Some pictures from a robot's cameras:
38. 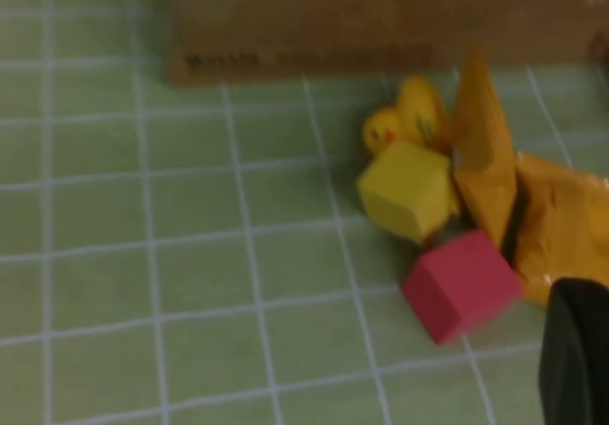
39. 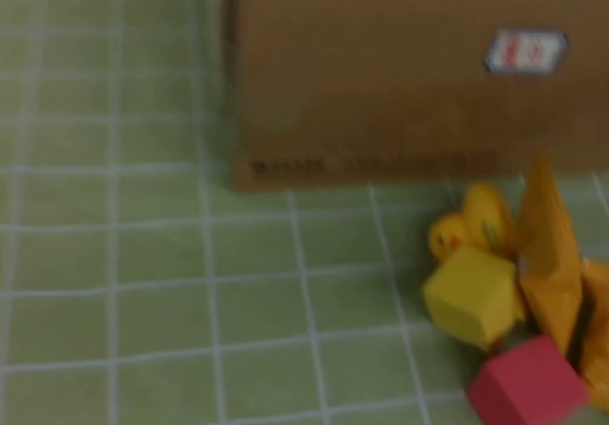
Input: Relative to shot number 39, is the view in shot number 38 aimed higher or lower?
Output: Lower.
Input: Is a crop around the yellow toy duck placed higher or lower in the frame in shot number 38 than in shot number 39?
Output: Higher.
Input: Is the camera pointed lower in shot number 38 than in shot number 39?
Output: Yes.
